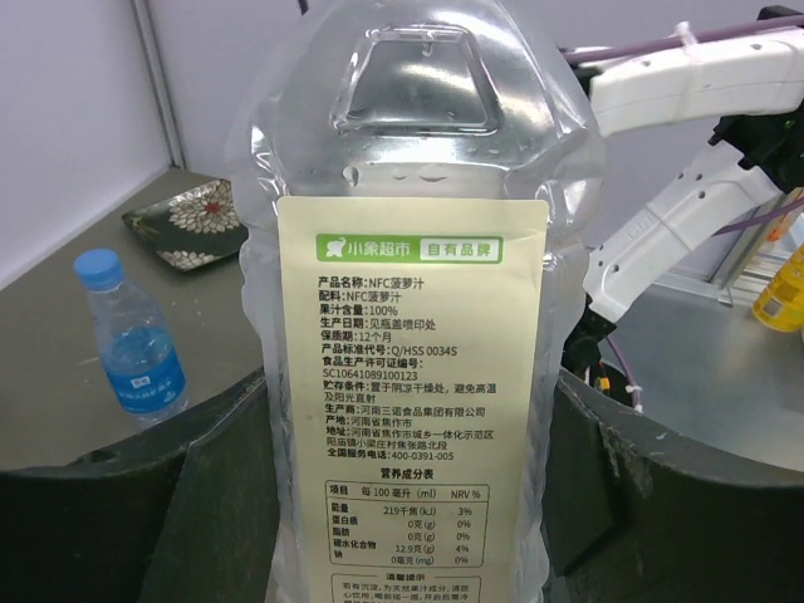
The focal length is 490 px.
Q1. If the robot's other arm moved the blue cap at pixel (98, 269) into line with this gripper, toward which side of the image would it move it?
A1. right

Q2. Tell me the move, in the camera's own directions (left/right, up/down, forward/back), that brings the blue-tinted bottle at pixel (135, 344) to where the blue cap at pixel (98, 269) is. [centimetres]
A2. left by 0.3 / up by 6.6 / back by 4.9

